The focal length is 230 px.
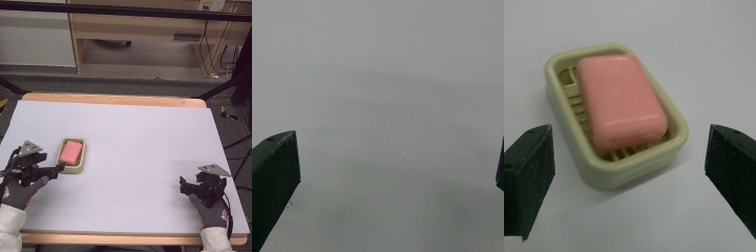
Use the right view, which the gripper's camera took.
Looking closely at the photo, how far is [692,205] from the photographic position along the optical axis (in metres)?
0.178

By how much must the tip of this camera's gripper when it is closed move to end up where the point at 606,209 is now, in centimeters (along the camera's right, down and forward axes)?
(-1.5, 5.3, 4.9)

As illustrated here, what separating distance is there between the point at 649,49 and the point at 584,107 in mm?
132

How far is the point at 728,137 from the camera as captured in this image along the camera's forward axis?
93 millimetres

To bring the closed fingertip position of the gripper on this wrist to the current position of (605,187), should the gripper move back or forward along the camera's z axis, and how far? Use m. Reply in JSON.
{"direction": "forward", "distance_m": 0.051}

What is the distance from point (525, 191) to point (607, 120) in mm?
91

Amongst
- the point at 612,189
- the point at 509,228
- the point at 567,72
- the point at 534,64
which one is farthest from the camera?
the point at 534,64

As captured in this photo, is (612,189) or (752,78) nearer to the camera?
(612,189)

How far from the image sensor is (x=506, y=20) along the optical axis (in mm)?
260

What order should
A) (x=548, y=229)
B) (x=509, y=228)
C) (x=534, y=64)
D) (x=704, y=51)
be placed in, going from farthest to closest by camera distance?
1. (x=704, y=51)
2. (x=534, y=64)
3. (x=548, y=229)
4. (x=509, y=228)

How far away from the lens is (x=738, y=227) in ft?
0.576

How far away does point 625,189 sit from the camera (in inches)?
6.85

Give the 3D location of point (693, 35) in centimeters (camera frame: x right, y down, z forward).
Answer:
(8.2, -11.9, 30.9)

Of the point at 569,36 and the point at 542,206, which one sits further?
the point at 569,36

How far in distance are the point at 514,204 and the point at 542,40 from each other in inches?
9.11

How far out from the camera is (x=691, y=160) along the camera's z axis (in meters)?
0.200

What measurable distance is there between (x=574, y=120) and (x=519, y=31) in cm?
16.6

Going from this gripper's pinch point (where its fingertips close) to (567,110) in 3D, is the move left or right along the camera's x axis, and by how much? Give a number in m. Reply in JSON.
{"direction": "left", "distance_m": 0.044}

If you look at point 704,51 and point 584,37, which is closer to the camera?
point 584,37

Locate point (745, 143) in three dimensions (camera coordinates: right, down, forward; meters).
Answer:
(0.042, 0.006, 0.088)

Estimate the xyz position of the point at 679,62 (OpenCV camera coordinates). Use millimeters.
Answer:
(57, -74, 272)

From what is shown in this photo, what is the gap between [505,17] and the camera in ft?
0.865

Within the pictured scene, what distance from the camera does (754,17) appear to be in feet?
1.191

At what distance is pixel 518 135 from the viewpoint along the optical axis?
0.181m

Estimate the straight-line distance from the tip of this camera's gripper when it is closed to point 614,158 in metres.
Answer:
0.050

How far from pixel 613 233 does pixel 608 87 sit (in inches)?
4.07

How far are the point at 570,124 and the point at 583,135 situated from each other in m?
0.014
